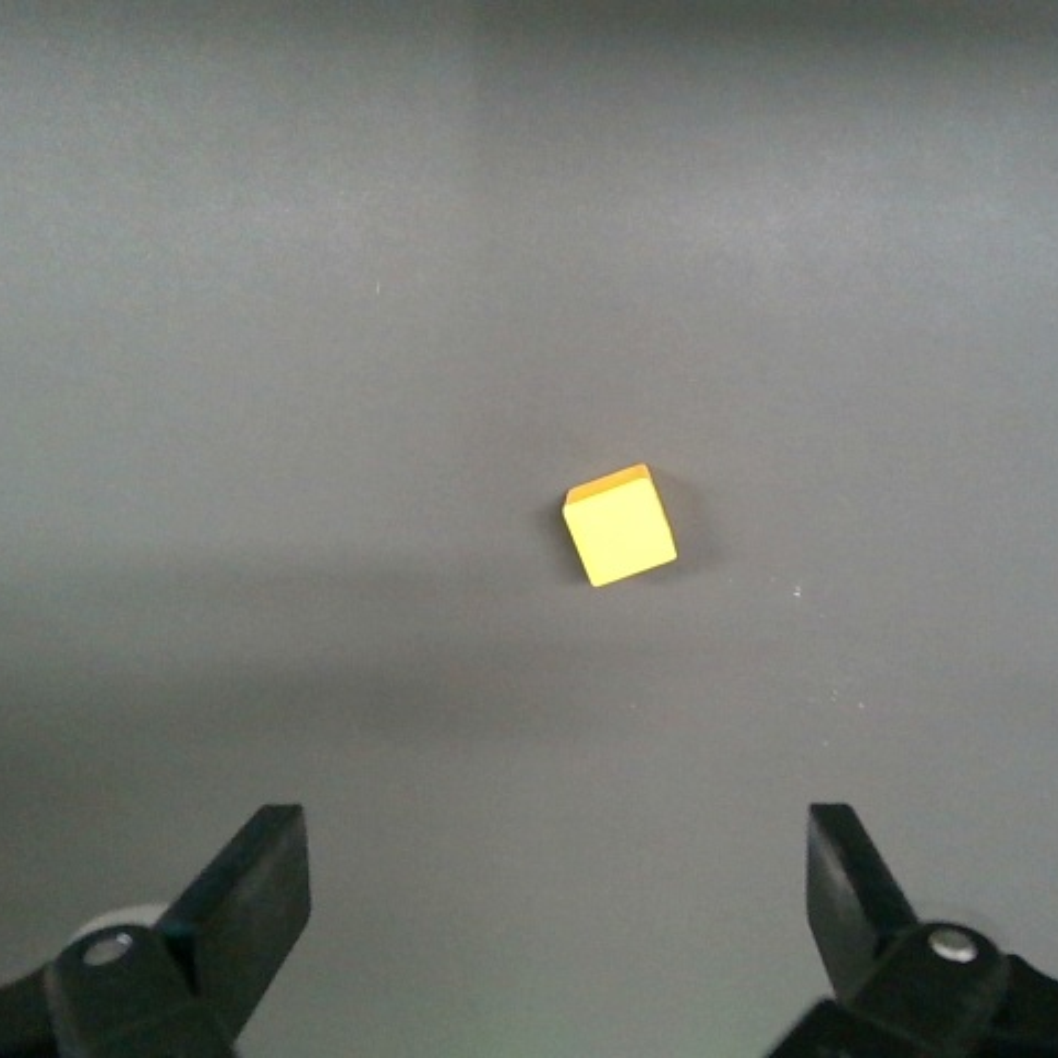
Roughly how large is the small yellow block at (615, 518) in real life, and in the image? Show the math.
Real span ≈ 5.6 cm
Opposite edges: (601, 479), (636, 572)
Span in the image = √((636 − 601)² + (572 − 479)²) = 99 px
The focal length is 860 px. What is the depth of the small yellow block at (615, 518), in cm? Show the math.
Depth = focal length × real span / span in the image = 860 × 5.6 / 99 = 48.6 cm
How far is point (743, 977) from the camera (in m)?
0.600
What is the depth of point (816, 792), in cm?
56.3
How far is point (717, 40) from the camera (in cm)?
45.6
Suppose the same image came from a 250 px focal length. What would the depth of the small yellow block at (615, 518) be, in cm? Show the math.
Depth = focal length × real span / span in the image = 250 × 5.6 / 99 = 14.1 cm
